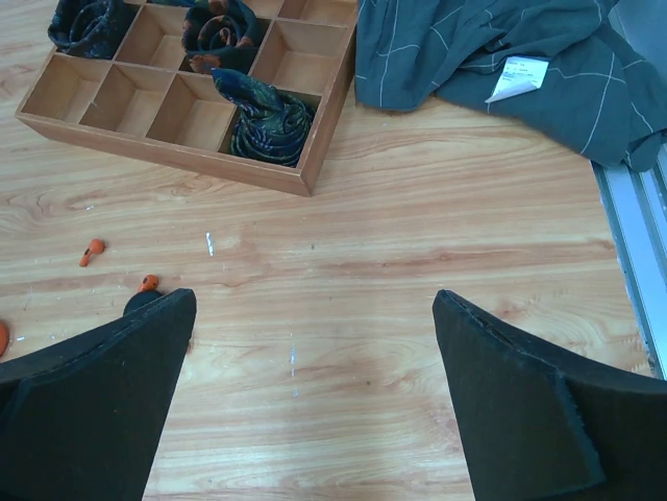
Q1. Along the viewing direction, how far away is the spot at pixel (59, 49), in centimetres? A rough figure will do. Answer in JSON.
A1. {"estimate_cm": 46}

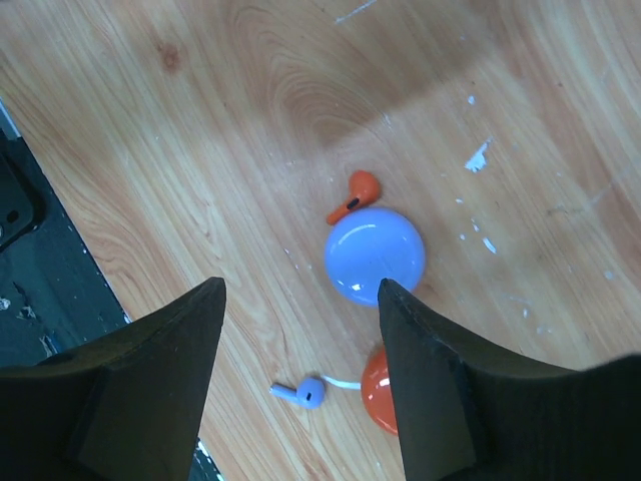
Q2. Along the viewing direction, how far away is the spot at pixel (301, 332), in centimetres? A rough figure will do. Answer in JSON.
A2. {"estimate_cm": 22}

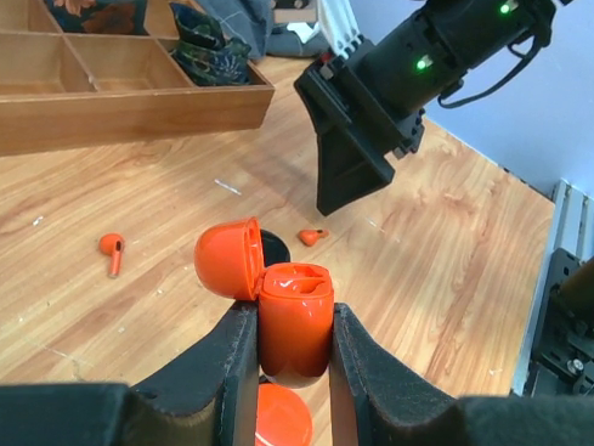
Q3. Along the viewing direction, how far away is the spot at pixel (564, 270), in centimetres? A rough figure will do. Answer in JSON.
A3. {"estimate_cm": 53}

